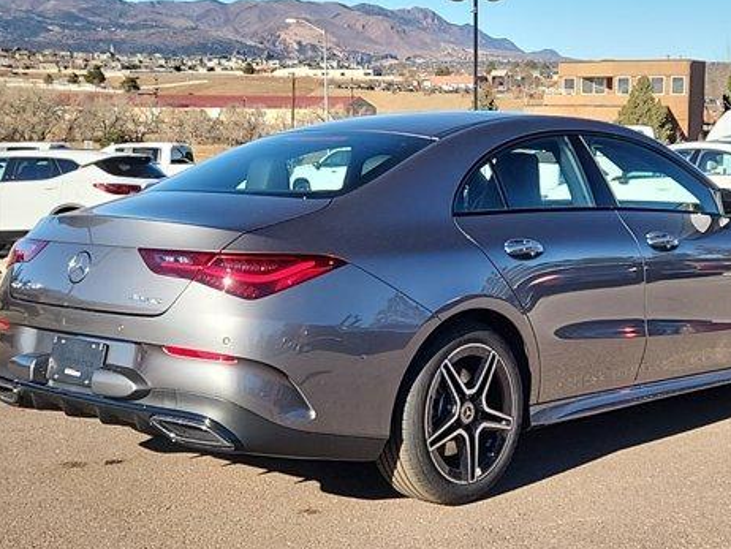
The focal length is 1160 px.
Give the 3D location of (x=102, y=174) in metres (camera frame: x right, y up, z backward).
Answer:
(-3.62, 1.37, -16.07)

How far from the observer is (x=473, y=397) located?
4845 mm

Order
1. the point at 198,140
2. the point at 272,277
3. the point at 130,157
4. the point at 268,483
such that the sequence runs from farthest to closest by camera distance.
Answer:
1. the point at 198,140
2. the point at 130,157
3. the point at 268,483
4. the point at 272,277

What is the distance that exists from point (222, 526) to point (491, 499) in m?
1.15

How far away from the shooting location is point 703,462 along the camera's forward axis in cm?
543

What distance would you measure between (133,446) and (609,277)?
8.00 ft

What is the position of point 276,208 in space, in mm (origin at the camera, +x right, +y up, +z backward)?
(-354, 264, -4605)

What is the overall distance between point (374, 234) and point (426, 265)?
0.83ft

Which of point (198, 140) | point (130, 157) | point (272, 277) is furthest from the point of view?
point (198, 140)

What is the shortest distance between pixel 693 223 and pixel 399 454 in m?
2.27

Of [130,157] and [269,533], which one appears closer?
[269,533]

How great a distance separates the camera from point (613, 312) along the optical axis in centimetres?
535

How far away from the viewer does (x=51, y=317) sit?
185 inches

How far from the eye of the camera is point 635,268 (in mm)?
5477

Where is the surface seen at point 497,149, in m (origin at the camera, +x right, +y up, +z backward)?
(0.60, 0.57, -5.23)

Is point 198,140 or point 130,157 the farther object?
point 198,140

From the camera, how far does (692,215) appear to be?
19.6ft

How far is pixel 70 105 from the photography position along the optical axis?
5890 centimetres

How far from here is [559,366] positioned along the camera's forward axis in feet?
16.9

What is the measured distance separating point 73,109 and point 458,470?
53.1 meters

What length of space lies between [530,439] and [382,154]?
5.86 feet

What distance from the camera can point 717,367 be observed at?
6.05 m

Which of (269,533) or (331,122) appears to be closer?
(269,533)
